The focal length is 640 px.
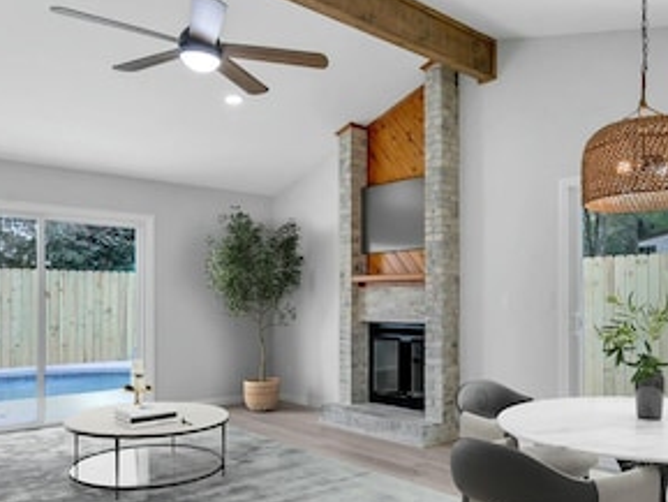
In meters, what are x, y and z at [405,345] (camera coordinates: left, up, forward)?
(-0.70, -0.89, 5.91)

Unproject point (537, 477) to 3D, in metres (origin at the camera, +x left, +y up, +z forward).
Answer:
(-0.57, -0.64, 1.69)

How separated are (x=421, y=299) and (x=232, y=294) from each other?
228cm

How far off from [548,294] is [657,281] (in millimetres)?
829

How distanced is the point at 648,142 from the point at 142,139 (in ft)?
15.9

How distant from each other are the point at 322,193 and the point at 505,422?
5034 mm

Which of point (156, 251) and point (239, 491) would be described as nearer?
point (239, 491)

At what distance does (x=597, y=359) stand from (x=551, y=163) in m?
1.47

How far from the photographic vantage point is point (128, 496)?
401 centimetres

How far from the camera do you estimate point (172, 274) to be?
725 cm

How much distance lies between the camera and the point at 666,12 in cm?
349

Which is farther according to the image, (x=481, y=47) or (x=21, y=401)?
(x=21, y=401)

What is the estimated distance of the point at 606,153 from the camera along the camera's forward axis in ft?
7.66

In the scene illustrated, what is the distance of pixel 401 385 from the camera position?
5.93 meters

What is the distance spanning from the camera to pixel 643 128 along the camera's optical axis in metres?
2.24

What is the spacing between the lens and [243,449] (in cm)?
508

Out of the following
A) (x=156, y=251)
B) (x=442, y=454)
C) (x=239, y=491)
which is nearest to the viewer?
(x=239, y=491)

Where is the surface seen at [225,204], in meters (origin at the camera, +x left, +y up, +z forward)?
(1.15, 0.50, 7.62)

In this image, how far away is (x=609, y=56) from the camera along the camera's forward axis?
419 cm

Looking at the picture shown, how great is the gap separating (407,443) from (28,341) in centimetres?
369

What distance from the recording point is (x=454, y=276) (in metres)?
5.19

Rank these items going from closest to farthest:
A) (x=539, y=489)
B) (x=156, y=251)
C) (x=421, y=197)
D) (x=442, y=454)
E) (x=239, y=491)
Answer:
(x=539, y=489), (x=239, y=491), (x=442, y=454), (x=421, y=197), (x=156, y=251)
